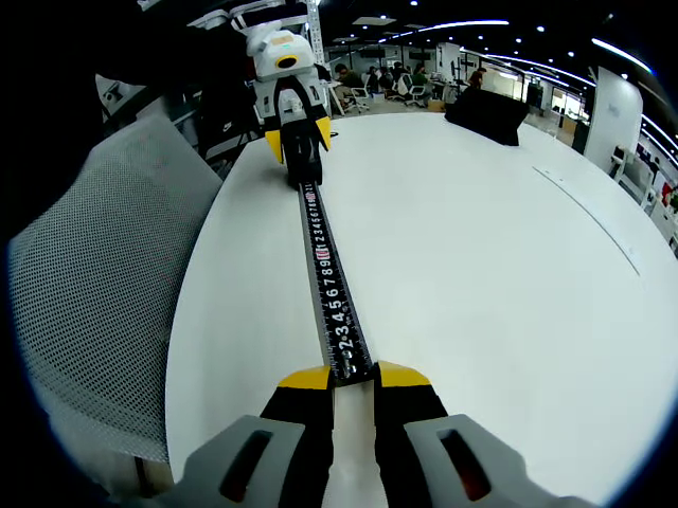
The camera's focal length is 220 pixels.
Is distance camera to the blade at pixel (329, 287) smaller than 7.7 centimetres? True or false?
false
So how far is the case at pixel (299, 148) from the blade at pixel (329, 287)? Roughly is fine. Spell it out.
nineteen centimetres
How far does the spot at (194, 206) lie from the point of view of this shot? Roughly is fine. Spell it out.
twenty-eight centimetres
Quick one: the case at pixel (299, 148) or the spot at (391, 170), which is farther out from the camera?
the spot at (391, 170)
What's the distance from my viewpoint to the spot at (456, 88)? Roughly is fine. Spell it out.
three hundred thirty-one centimetres
I need to know: is the spot at (372, 435) over 7 centimetres from the camera? True or false?
true
What's the depth to the spot at (529, 228)? Roughly is fine. Spell it out.
nineteen centimetres
Estimate the real-world distance between the spot at (450, 264) and the spot at (391, 170). Roughly is fine. Spell it out.
eighteen centimetres
